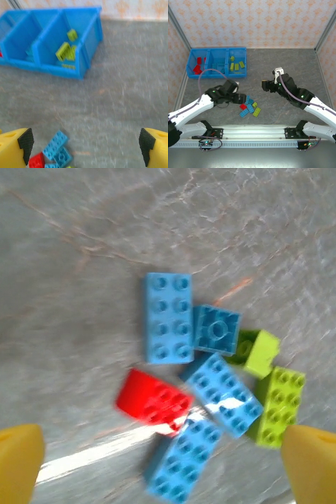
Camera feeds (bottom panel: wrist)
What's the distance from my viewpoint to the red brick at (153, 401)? 19.4 cm
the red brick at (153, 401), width 3.2 cm
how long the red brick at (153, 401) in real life 5.1 cm
